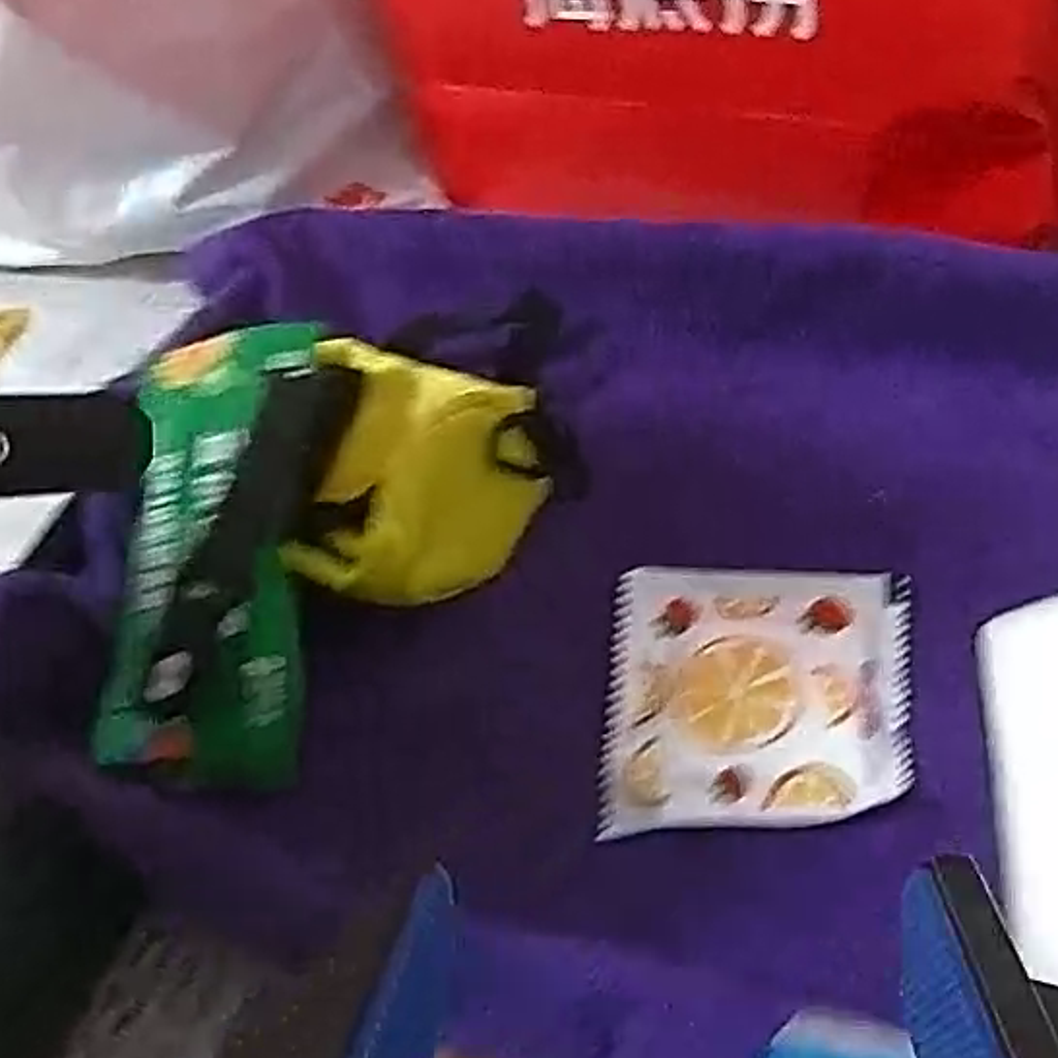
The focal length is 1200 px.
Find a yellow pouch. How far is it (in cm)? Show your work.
Location: (440, 485)
Edge pixels: (324, 466), (545, 499)
Apparent size = √((545 - 324)² + (499 - 466)²) = 223 px
True size ≈ 5.5 cm
Depth = focal length × true size / apparent size = 1200 × 5.5 / 223 = 29.6 cm
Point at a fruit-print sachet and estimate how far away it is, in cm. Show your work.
Location: (750, 708)
Edge pixels: (609, 704), (907, 704)
Apparent size = 907 - 609 = 298 px
True size ≈ 6.3 cm
Depth = focal length × true size / apparent size = 1200 × 6.3 / 298 = 25.4 cm
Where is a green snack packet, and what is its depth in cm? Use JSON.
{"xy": [264, 652], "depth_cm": 26.1}
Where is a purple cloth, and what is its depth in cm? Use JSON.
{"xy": [847, 427], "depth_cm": 30.5}
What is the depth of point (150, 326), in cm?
39.8
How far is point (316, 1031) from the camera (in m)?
0.084
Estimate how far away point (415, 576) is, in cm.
27.2
